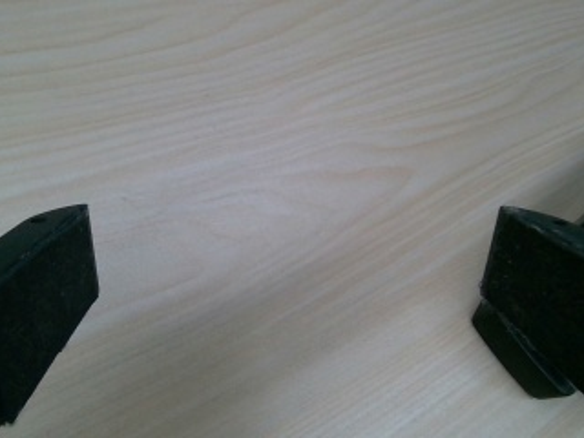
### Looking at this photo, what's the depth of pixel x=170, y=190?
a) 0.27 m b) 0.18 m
b

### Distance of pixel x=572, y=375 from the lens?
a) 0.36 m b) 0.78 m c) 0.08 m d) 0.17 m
c

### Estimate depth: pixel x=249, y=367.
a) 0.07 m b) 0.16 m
b

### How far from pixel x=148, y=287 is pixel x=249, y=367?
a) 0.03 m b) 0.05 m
b

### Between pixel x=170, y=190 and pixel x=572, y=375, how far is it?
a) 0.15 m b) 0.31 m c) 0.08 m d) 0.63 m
a

